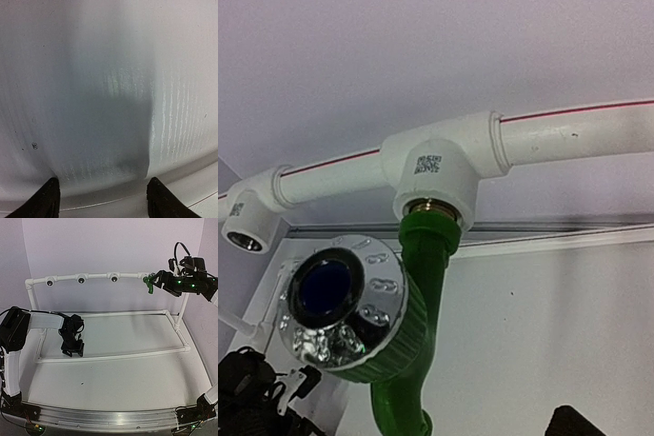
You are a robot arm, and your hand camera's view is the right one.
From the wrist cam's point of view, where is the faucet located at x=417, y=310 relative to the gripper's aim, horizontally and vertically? To center the faucet located at x=417, y=310 on the tool axis, the gripper moves 0.0 inches to the right and 0.8 inches up.
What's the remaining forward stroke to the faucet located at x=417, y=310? Along the tool axis, the faucet located at x=417, y=310 sits beyond the tool tip by 1.2 inches.
